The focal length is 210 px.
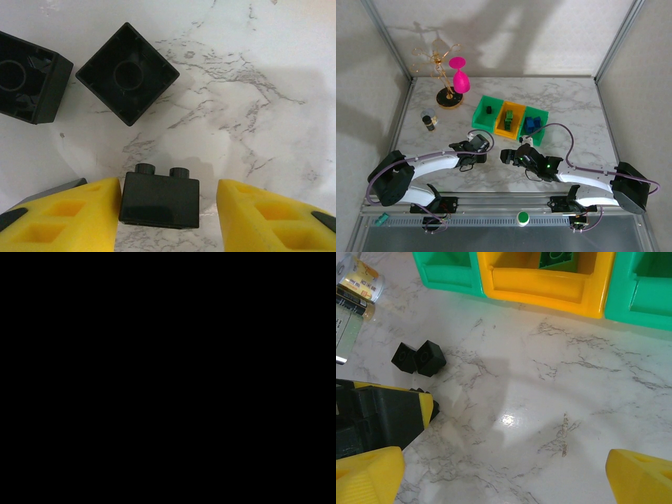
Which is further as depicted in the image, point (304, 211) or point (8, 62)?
point (8, 62)

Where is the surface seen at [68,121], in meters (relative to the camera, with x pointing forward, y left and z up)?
(0.108, 0.052, 0.002)

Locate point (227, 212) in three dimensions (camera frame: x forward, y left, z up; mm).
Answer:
(80, -24, -34)

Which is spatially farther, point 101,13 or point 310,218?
point 101,13

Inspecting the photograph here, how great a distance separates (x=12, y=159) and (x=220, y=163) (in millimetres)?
112

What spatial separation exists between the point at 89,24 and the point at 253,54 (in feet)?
0.30

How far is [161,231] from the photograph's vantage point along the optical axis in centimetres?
11.5

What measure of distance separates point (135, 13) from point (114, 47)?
3.5cm

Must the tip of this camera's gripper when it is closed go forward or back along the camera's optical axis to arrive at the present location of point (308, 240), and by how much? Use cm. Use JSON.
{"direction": "back", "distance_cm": 3.8}

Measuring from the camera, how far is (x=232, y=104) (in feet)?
0.38

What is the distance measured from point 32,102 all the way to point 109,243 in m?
0.07

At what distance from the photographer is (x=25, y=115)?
8.5cm

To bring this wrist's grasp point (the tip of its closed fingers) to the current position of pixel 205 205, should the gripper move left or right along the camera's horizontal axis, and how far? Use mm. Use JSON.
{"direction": "right", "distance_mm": 21}

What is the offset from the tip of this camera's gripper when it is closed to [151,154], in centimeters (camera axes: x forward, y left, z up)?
(1.8, 1.0, 1.4)

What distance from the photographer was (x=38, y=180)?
0.356ft

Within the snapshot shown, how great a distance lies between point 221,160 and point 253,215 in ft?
0.18

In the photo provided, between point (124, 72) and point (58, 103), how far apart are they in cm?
3.9

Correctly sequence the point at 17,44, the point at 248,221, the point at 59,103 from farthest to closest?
the point at 59,103, the point at 17,44, the point at 248,221

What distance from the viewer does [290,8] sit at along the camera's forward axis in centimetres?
11.5

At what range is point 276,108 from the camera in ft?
0.38

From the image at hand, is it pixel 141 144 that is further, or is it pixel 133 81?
pixel 141 144

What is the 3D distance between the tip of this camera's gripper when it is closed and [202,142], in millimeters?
34

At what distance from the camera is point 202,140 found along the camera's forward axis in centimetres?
11.5

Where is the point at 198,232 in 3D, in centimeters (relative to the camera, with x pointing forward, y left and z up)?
(11.7, -1.8, -6.1)

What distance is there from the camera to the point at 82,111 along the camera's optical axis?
0.355ft

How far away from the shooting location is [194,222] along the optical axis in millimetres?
79

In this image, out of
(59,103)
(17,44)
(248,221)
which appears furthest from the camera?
(59,103)
